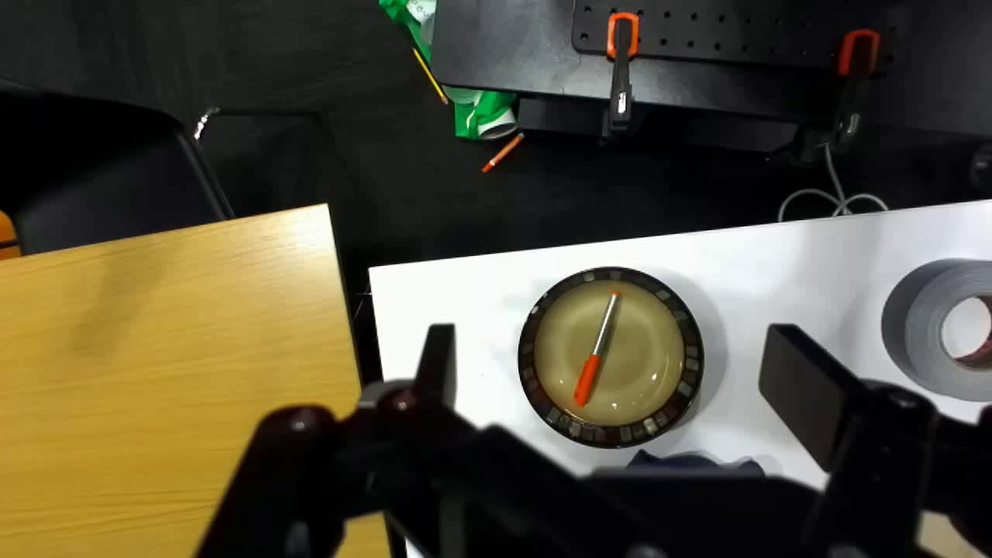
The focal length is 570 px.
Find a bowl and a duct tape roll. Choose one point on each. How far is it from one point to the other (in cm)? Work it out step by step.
Bowl: at (647, 348), depth ≈ 66.0 cm
Duct tape roll: at (926, 333), depth ≈ 58.2 cm
Difference across the image ≈ 26.6 cm
Depth difference = 66.0 - 58.2 = 7.8 cm
Total distance = sqrt(difference across the image^2 + depth difference^2) = sqrt(26.6^2 + 7.8^2) = 27.7 cm
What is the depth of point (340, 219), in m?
1.381
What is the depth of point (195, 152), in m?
0.948
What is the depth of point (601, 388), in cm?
67.1
